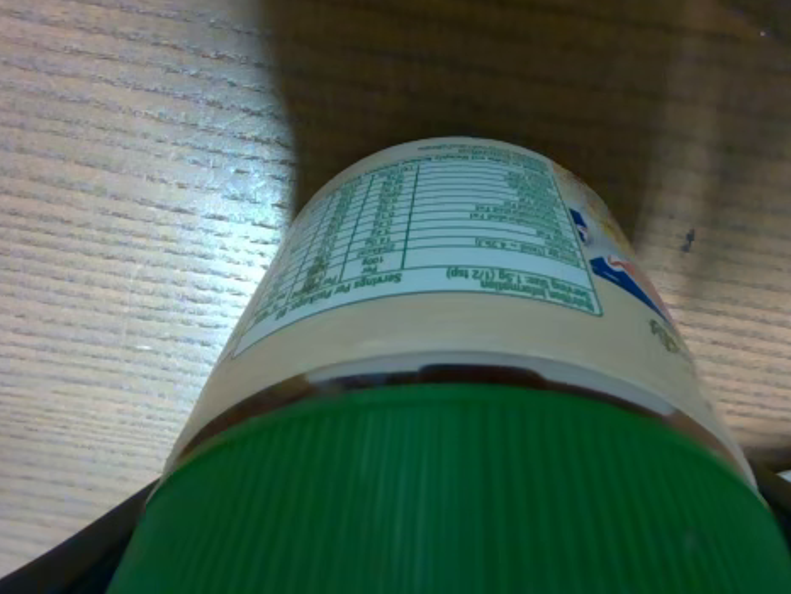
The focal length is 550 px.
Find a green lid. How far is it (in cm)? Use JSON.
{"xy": [431, 489], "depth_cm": 4.7}
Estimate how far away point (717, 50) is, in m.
0.087
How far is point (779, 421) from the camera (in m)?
0.130
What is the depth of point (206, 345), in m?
0.124
